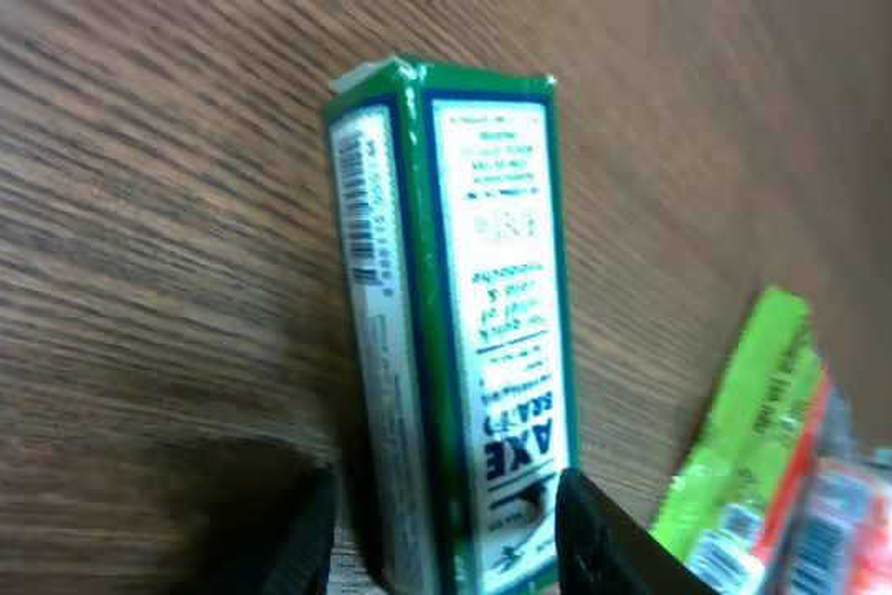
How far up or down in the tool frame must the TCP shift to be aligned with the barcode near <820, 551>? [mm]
It's 74mm down in the gripper's frame.

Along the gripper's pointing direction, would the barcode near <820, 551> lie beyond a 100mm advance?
no

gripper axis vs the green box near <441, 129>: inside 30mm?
no

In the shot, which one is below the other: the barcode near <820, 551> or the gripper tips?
The barcode near <820, 551> appears below the gripper tips in the shot.

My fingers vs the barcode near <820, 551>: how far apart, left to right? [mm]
Estimate: 121mm to the right.

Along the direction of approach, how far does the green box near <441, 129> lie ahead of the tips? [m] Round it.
0.01m ahead.

